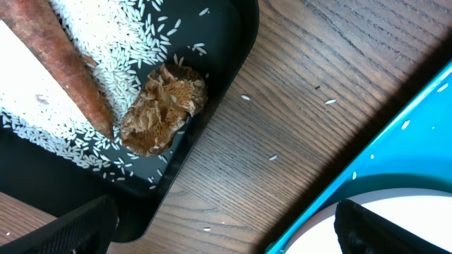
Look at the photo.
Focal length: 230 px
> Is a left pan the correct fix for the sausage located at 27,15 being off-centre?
yes
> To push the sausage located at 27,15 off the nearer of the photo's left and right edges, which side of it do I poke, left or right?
right
